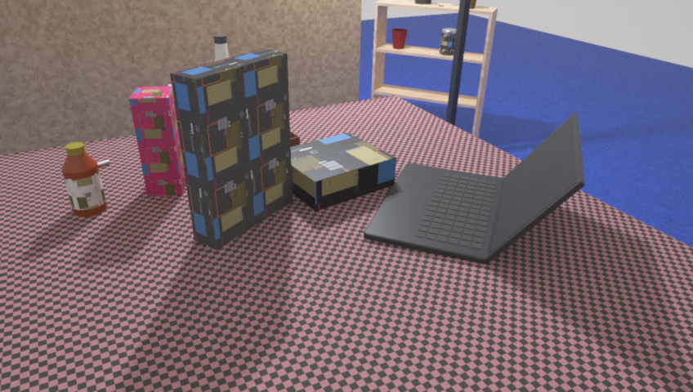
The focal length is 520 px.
ok so the laptop seen at x=480, y=202 and the surface at x=305, y=114, which one is further away from the camera in this shot
Answer: surface at x=305, y=114
Tell me how far it is between the bottle seen at x=83, y=181 and the surface at x=128, y=155. I need it in inches. Number only.
Answer: 11.0
In the actual world, the laptop seen at x=480, y=202 is how far from the box seen at x=158, y=140 in inches? Number only.
Answer: 24.2
dist the surface at x=38, y=83 to the surface at x=305, y=114 in inches? Number only.
Answer: 27.5
how far away is the box seen at x=158, y=140 from the camera in this shot
I need it in inches. Number only.
Answer: 37.5
